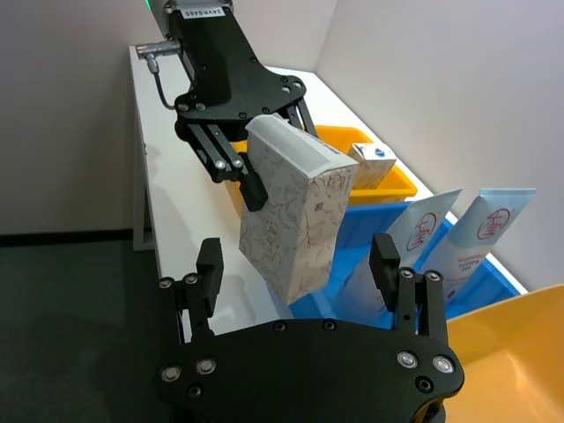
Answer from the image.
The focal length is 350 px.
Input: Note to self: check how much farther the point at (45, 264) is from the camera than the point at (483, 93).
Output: 54.7 cm
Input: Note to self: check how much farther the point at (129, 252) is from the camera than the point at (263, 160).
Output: 96.7 cm
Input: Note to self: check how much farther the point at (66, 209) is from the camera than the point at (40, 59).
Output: 30.1 cm
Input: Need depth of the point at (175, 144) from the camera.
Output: 56.0 cm
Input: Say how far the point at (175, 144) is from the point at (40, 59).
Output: 50.5 cm
